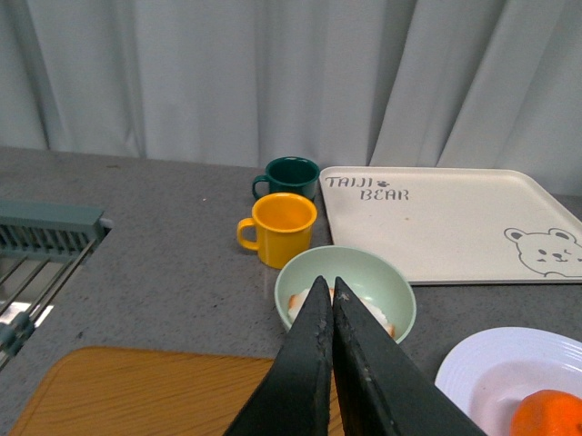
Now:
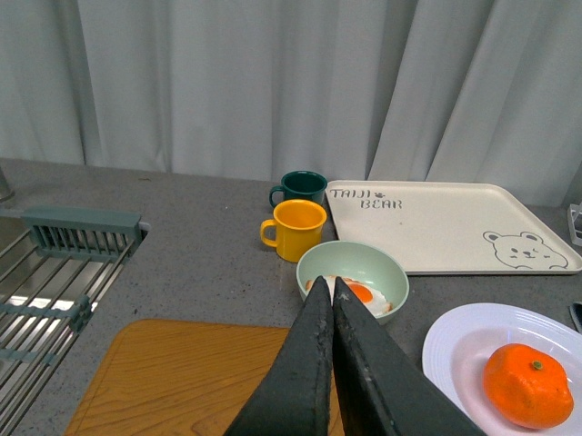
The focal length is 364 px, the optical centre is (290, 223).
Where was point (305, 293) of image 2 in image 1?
[284, 318]
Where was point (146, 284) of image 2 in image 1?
[99, 298]
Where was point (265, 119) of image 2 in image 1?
[247, 95]
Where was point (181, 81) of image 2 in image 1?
[147, 50]
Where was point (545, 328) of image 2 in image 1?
out of view
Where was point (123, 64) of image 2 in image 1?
[76, 30]
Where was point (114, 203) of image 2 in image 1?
[75, 195]
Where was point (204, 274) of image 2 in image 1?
[169, 285]
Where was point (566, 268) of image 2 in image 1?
out of view
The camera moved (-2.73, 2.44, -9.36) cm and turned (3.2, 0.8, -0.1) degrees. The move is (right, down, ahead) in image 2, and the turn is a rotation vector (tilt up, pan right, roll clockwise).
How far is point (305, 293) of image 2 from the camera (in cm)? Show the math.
Match in image 1: (284, 318)
Lens distortion: small
With the camera's turn undone = (284, 318) rotated by (-3.2, -0.8, 0.1) degrees = (279, 340)
Shift in y = 340 - 293 = 47 px
Pixels from centre = 340 - 223 = 117 px
Depth = (focal length * move down - pixels from centre * move ahead) / shift = (364 * 2.44 - 117 * (-9.36)) / 47 = (888.16 - (-1095.12)) / 47 = 1983.28 / 47 = 42.2 cm
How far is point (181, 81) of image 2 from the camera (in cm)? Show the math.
Match in image 1: (147, 50)
Lens distortion: small
With the camera's turn undone = (147, 50) rotated by (-3.2, -0.8, 0.1) degrees = (145, 73)
Shift in x = 145 - 181 = -36 px
Pixels from centre = 145 - 290 = -145 px
Depth = (focal length * move right - pixels from centre * move ahead) / shift = (364 * (-2.73) - (-145) * (-9.36)) / (-36) = (-993.72 - 1357.2) / (-36) = -2350.92 / (-36) = 65.3 cm
